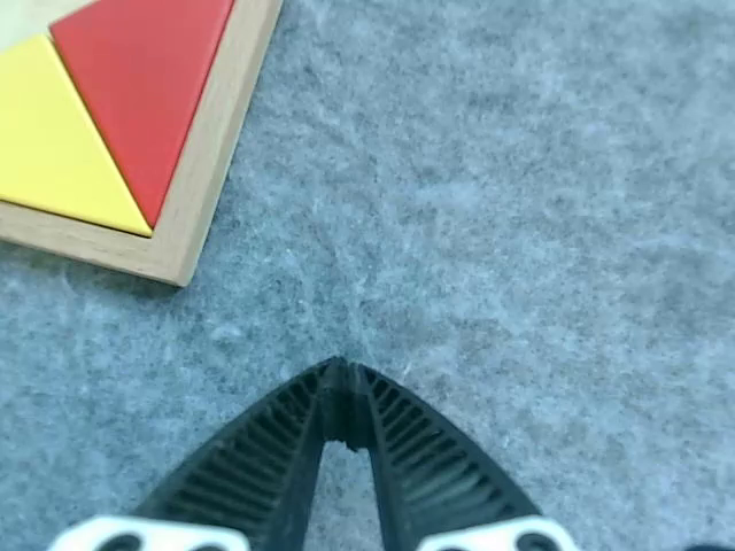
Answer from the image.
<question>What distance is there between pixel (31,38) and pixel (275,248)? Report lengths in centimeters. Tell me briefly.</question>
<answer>Somewhere around 9 centimeters.</answer>
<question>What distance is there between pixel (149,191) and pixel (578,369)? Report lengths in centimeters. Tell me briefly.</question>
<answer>Somewhere around 12 centimeters.</answer>
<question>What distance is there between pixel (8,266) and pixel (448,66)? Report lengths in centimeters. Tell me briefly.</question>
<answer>Somewhere around 13 centimeters.</answer>
